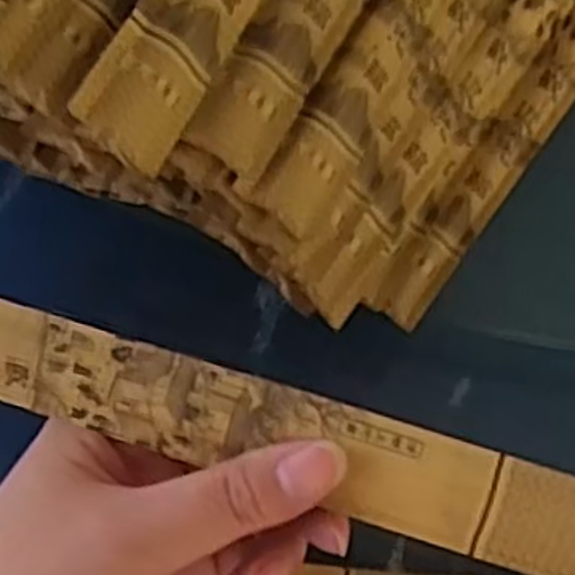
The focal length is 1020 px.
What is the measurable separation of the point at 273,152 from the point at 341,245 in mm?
34

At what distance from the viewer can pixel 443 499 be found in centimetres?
24.3

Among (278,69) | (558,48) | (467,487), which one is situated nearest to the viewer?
(467,487)

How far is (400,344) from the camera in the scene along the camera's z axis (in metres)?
0.362

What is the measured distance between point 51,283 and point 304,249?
0.128m

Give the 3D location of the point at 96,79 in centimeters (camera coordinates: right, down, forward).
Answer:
(-4.7, -5.1, 25.2)

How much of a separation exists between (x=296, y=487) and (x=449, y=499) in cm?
3.6

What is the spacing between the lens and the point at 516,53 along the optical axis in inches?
12.78

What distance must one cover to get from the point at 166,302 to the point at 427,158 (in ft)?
0.398

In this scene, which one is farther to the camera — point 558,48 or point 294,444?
point 558,48

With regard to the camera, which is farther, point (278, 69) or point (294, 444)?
point (278, 69)

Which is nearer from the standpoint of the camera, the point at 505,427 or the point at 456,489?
the point at 456,489

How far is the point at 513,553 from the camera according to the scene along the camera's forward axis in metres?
0.246

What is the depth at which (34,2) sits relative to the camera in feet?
0.840

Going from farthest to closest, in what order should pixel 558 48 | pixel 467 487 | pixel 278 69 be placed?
pixel 558 48 → pixel 278 69 → pixel 467 487

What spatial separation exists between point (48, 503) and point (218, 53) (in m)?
0.125

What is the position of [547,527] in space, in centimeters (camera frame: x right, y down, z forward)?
(6.0, 5.6, 24.1)

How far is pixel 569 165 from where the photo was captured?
1.263ft

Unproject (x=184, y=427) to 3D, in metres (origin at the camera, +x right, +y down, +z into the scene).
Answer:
(-0.026, 0.035, 0.256)

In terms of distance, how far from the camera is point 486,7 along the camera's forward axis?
321 mm

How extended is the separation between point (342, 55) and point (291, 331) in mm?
106

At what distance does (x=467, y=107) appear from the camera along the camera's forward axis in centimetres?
31.6

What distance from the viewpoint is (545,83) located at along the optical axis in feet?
1.125
